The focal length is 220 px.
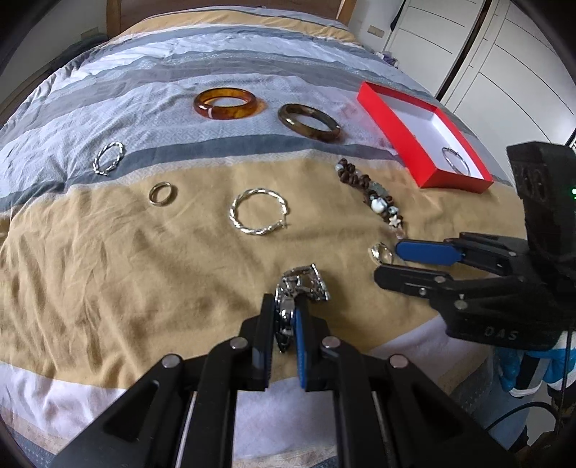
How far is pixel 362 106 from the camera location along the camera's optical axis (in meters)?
0.295

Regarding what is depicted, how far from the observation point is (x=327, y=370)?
6.9cm

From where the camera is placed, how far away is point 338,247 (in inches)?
6.00

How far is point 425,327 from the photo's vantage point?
136 mm

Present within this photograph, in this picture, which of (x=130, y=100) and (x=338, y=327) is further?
(x=130, y=100)

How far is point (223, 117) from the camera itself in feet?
0.662

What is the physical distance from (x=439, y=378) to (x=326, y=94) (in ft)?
1.262

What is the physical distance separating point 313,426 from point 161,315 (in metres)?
0.108

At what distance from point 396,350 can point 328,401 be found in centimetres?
5.8

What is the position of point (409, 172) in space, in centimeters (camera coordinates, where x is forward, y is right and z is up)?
(23.3, 15.3, 8.6)

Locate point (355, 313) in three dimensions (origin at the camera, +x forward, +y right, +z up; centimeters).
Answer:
(13.3, 4.5, -4.6)

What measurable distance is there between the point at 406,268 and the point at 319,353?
3.50 inches

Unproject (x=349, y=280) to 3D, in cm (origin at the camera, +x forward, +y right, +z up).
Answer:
(14.2, 4.3, -2.5)

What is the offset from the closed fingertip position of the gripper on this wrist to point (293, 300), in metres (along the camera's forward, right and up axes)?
(-0.017, 0.005, 0.005)

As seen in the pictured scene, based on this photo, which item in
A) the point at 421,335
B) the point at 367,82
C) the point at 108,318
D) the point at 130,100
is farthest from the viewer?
the point at 367,82

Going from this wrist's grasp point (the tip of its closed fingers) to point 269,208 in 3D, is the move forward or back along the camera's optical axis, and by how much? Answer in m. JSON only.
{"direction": "forward", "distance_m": 0.025}

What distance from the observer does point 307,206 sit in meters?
0.163

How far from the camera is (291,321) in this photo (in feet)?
0.351

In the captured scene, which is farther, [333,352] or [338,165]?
[338,165]

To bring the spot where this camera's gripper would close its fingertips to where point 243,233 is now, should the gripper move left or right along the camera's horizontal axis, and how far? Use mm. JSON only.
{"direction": "left", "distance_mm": 27}

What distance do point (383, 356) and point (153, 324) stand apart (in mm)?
143

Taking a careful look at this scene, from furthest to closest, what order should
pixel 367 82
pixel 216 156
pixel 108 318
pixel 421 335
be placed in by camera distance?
pixel 367 82, pixel 216 156, pixel 421 335, pixel 108 318

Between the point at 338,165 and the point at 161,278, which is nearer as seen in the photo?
the point at 161,278

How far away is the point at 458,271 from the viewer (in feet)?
0.580

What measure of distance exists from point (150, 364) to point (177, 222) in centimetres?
9.3

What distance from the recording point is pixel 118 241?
11.8 centimetres

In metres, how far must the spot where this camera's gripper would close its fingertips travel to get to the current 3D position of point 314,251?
0.039
